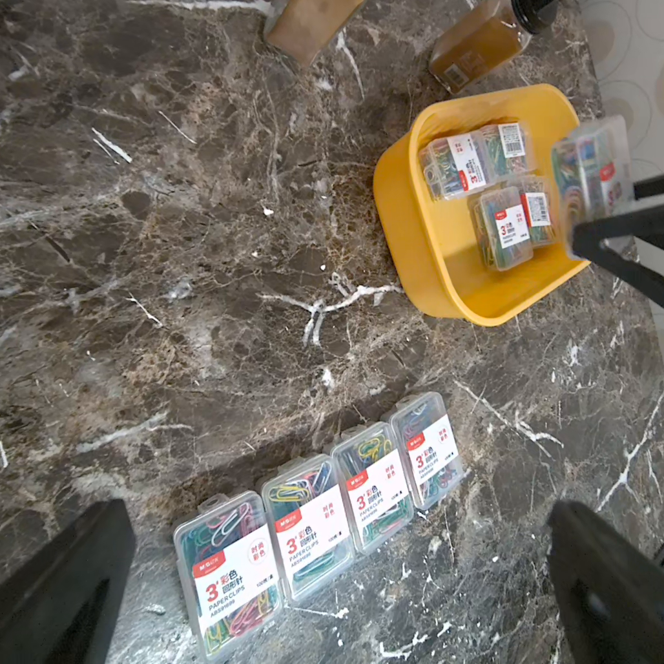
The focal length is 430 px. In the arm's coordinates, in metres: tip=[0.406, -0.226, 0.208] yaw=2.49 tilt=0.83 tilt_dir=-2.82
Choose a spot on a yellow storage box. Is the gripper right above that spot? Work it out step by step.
Yellow storage box: at (427, 267)
Going straight down, the gripper lands at: (164, 423)
Gap right in the image ≈ 0.170 m
Gap up in the image ≈ 0.099 m
Image right, in the arm's axes = (cos(yaw), sin(yaw)) = (cos(2.49), sin(2.49)) = (-0.795, 0.606)
Image up, in the arm's axes = (-sin(yaw), cos(yaw)) = (-0.606, -0.795)
Move = gap right · image right + gap up · image up = 0.170 · (-0.795, 0.606) + 0.099 · (-0.606, -0.795) = (-0.195, 0.024) m
New position = tip + move = (0.406, -0.226) + (-0.195, 0.024) = (0.211, -0.202) m
Distance to move = √((-0.195)² + 0.024²) = 0.196 m
Lined up (within 0.02 m)? 0.196 ≥ 0.02, so no
